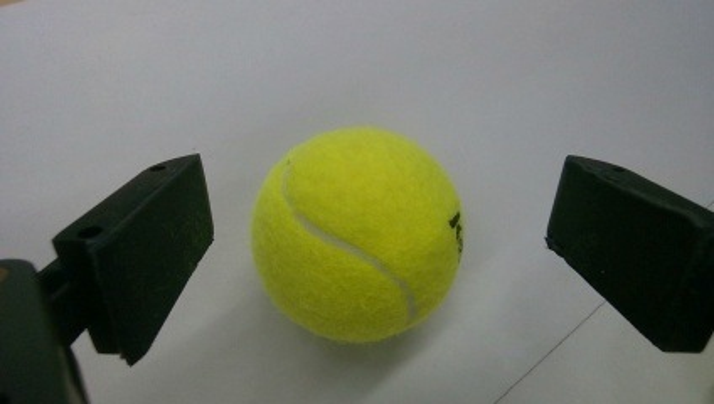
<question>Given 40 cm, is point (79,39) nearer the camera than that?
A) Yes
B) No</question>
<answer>A) Yes</answer>
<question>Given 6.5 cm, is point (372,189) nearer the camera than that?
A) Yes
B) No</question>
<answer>B) No</answer>
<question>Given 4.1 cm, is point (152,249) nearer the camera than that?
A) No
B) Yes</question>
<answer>A) No</answer>
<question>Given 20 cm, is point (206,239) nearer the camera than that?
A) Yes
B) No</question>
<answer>A) Yes</answer>
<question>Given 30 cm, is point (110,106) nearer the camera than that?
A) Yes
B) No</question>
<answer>A) Yes</answer>
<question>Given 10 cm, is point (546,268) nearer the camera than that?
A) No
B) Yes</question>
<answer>A) No</answer>
